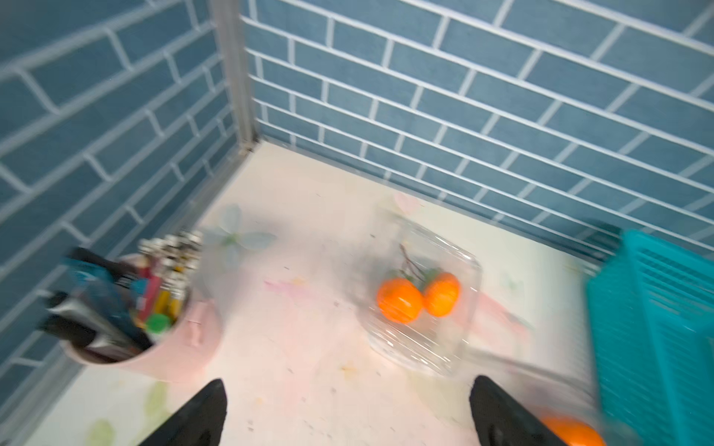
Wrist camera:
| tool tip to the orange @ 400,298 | 9.7 inches |
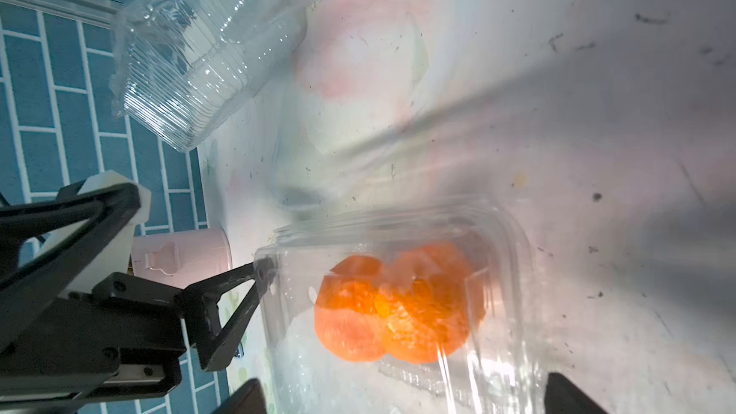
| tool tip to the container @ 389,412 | 6.3 inches |
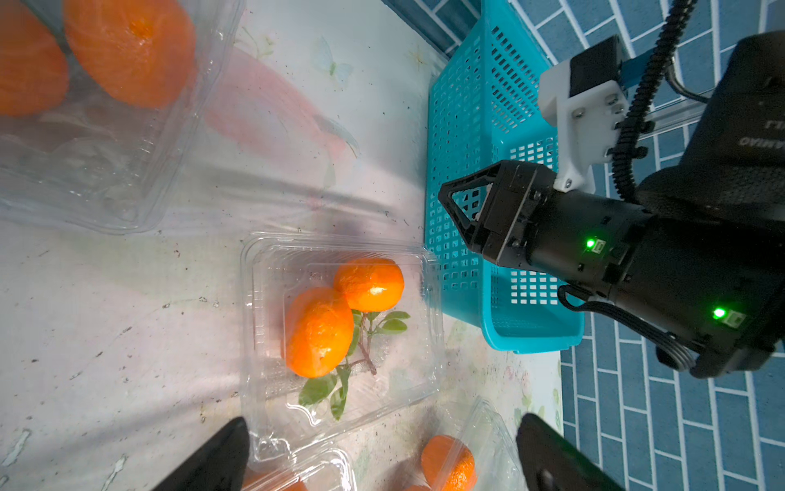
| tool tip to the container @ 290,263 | 6.8 inches |
